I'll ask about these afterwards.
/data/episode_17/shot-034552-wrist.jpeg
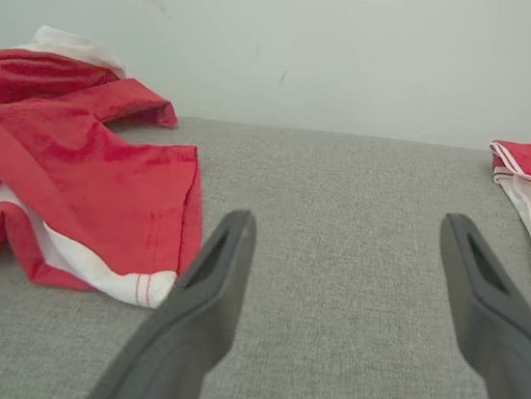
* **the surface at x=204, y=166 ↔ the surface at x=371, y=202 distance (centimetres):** 12.7
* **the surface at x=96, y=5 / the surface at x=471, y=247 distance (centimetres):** 64.2
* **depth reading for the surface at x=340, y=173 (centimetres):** 36.1
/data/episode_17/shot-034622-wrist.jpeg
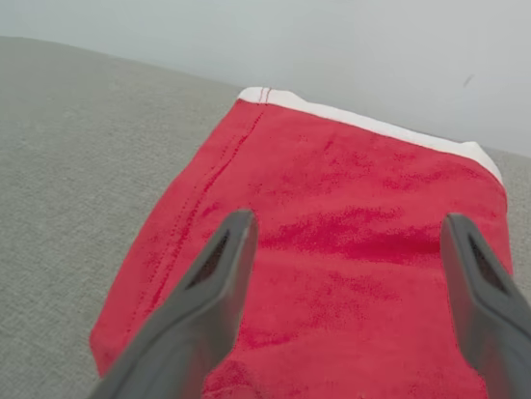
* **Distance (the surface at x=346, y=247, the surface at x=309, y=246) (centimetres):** 1.6
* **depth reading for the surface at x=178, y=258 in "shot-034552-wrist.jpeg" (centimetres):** 26.2
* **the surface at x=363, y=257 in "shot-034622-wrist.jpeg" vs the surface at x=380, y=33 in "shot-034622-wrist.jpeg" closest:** surface at x=363, y=257 in "shot-034622-wrist.jpeg"
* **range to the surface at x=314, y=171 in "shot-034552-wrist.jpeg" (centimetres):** 36.2
